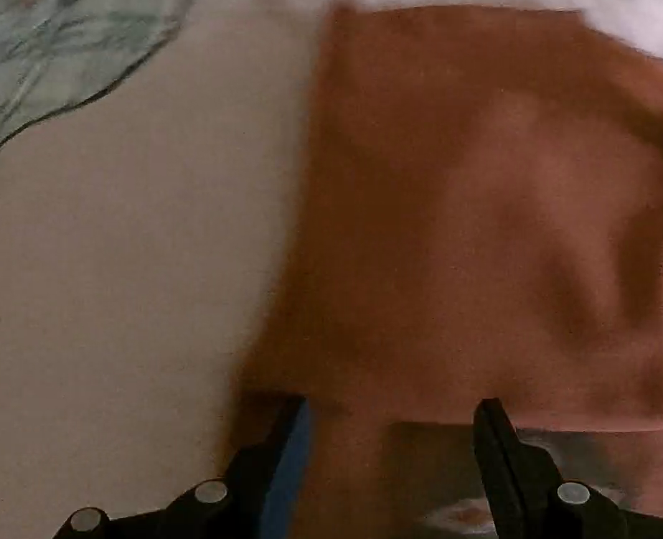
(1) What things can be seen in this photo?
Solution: Rust-brown cloth, greenish patterned cloth, something white, beige surface, gripper fingers
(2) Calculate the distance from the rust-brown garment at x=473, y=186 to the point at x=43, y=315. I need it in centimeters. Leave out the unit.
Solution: 19.7
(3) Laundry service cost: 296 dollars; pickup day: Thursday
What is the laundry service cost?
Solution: 296 dollars
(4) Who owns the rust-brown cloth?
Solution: I can't tell from the photo who owns it.
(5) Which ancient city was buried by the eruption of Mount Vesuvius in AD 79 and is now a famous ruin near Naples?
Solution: Pompeii was buried by that eruption.
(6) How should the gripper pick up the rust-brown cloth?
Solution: Pinch a fold gently and lift slowly
